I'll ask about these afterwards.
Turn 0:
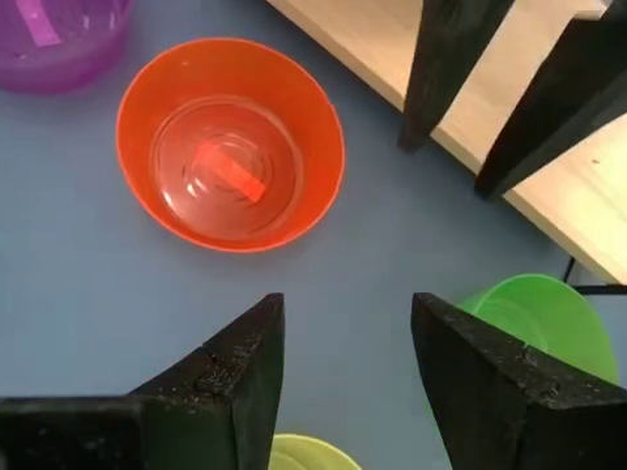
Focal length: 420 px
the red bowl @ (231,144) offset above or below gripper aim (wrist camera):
Up 23 millimeters
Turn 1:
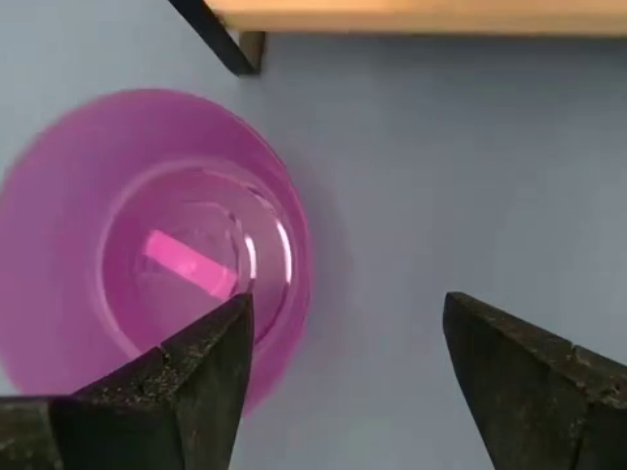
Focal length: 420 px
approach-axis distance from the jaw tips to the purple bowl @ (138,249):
83 millimeters
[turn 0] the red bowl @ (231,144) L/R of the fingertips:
Left
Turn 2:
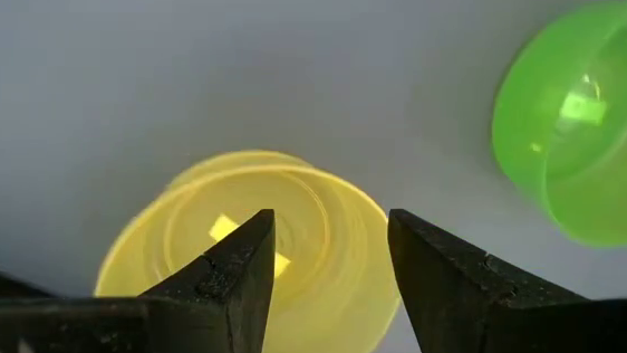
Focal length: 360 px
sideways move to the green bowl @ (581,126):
Right 140 millimeters
